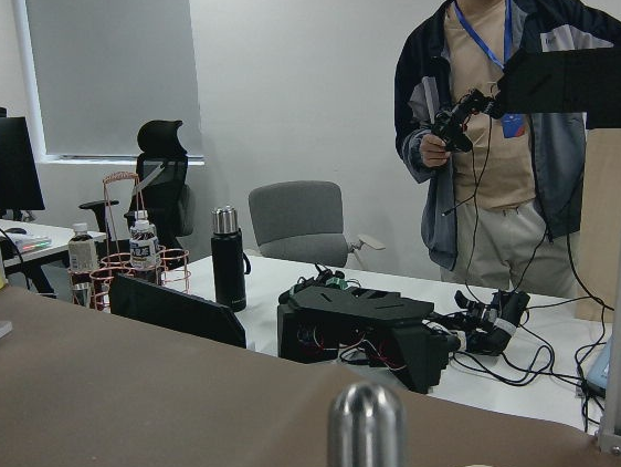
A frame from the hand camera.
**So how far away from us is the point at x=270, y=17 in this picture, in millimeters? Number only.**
2666

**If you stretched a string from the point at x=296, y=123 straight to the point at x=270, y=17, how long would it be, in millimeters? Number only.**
564

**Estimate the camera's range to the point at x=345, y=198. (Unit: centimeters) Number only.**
270.6

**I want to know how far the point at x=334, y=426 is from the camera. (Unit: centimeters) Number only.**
15.0

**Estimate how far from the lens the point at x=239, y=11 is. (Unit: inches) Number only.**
108.3

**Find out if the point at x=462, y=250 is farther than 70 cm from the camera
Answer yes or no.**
yes

